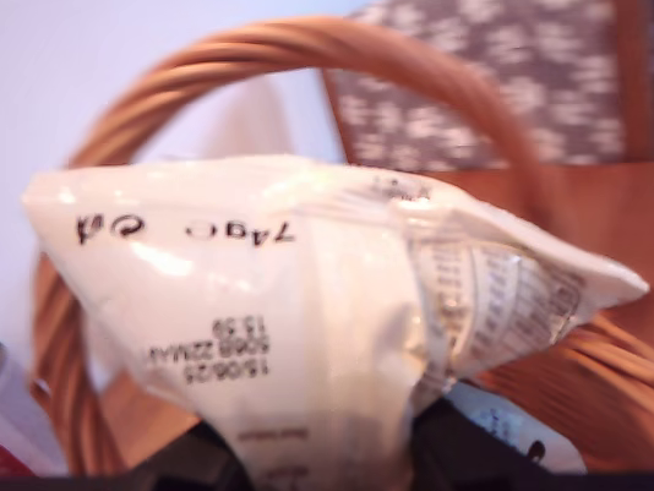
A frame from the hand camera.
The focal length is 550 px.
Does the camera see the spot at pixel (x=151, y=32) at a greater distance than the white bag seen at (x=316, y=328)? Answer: Yes.
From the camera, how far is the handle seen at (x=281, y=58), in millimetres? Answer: I'd say 147 mm.
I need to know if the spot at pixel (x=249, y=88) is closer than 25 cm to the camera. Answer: No.
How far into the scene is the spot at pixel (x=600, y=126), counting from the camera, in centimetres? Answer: I'd estimate 45.5 cm.
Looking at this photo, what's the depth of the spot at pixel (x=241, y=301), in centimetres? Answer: About 7.7 cm.
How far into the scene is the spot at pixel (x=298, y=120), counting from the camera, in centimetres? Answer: Estimated at 68.7 cm.
